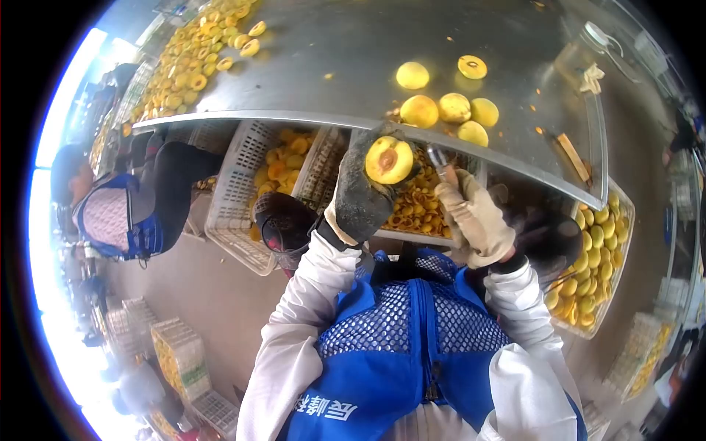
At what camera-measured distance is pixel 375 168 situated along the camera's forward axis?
0.976 ft

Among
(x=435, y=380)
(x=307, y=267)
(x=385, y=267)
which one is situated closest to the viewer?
(x=435, y=380)

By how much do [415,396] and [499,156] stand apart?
1.223ft

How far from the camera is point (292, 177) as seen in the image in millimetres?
718

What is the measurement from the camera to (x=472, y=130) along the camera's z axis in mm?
370

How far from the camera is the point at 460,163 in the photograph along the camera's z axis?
0.762 meters

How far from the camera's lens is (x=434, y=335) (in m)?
0.208

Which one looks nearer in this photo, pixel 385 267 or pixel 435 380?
pixel 435 380

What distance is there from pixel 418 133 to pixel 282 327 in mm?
372

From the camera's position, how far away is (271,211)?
0.452 meters

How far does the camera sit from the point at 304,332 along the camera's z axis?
0.274 meters

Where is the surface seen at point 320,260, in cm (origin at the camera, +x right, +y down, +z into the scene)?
(-7.2, 4.3, 29.8)

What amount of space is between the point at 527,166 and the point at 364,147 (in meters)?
0.291

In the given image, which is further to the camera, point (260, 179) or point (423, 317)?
point (260, 179)

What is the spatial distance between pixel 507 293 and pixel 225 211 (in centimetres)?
89.7

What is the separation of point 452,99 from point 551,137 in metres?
0.252

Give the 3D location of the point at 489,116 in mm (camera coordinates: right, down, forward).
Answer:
(228, -222, 365)

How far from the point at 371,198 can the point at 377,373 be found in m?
0.216

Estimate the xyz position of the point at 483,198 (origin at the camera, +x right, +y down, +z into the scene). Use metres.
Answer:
(0.138, -0.038, 0.261)

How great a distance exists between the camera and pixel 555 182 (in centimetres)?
31.5

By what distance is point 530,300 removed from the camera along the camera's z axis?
25.0 cm

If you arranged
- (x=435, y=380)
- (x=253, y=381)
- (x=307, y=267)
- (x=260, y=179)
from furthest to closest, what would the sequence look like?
(x=260, y=179) > (x=307, y=267) > (x=253, y=381) > (x=435, y=380)

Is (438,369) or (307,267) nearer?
(438,369)
